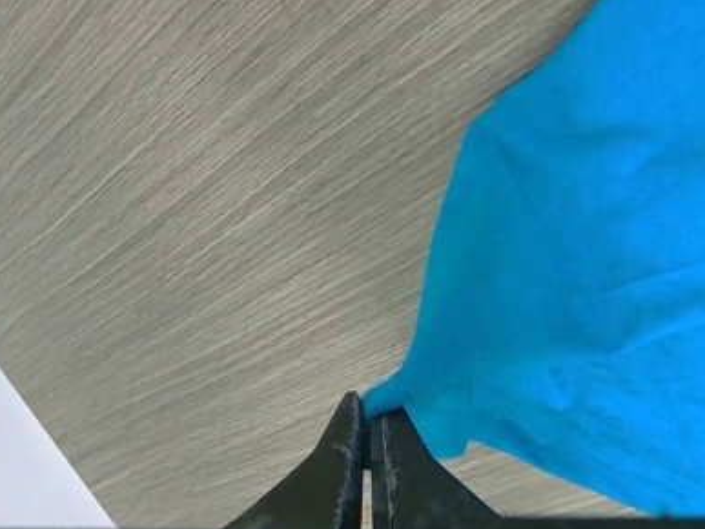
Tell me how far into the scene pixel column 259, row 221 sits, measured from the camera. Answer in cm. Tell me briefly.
Seen from the camera, pixel column 259, row 221 lies at a depth of 28.6cm.

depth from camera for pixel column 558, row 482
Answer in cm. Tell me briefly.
Looking through the camera, pixel column 558, row 482 is about 26.8cm away.

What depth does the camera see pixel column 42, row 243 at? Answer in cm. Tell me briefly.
In camera coordinates, pixel column 42, row 243 has a depth of 34.5cm.

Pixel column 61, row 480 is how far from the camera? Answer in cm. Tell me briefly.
The estimated depth of pixel column 61, row 480 from the camera is 42.0cm.

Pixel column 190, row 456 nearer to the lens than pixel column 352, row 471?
No

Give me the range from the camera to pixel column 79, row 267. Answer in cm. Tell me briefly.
The depth of pixel column 79, row 267 is 34.1cm.

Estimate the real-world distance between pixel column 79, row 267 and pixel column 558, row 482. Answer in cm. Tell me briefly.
The straight-line distance between pixel column 79, row 267 and pixel column 558, row 482 is 23.4cm.

